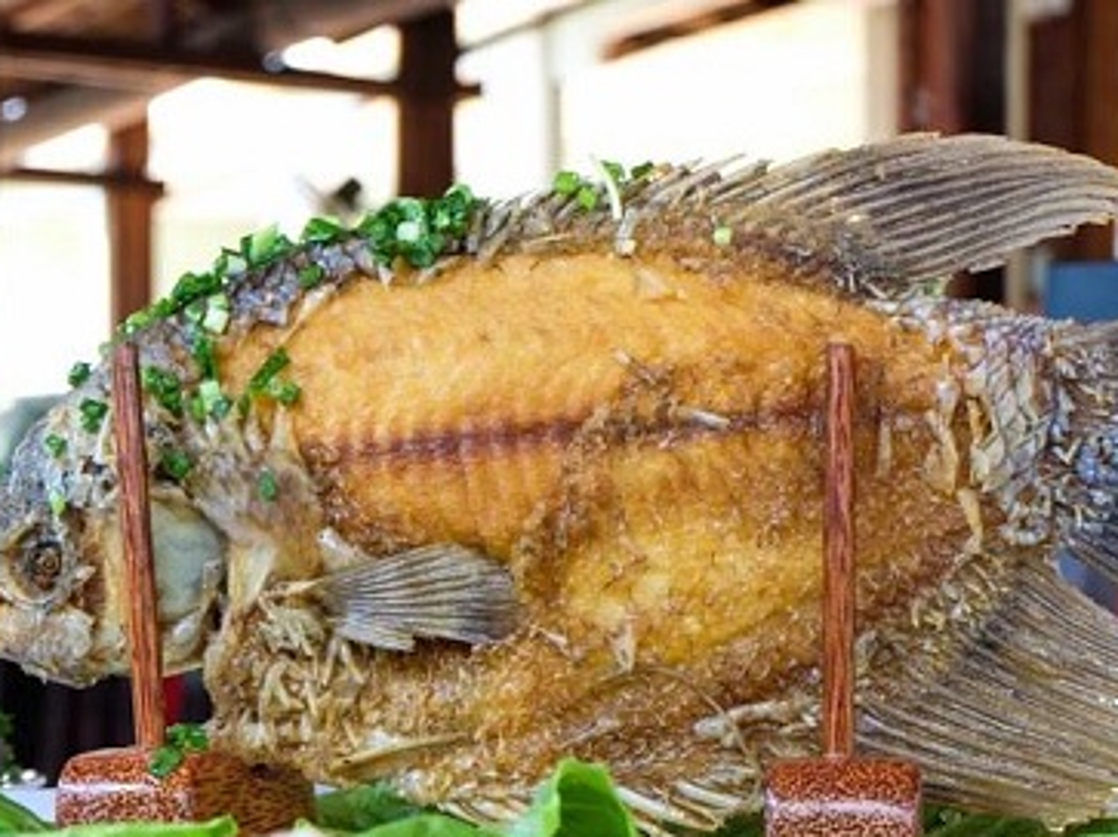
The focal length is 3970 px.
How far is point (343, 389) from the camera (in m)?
0.99
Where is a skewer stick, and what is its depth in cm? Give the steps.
Pixel: (839, 558)
Opposite edges: (836, 758), (842, 346)
Size in the image = sqrt((842 - 836)**2 + (758 - 346)**2) = 412 px
Physical size ~ 9.8 cm
Depth = focal length * physical size / size in the image = 3970 * 9.8 / 412 = 94.4 cm
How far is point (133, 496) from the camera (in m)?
0.95
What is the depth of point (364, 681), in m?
0.98
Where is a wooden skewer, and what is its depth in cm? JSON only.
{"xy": [839, 776], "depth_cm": 90.8}
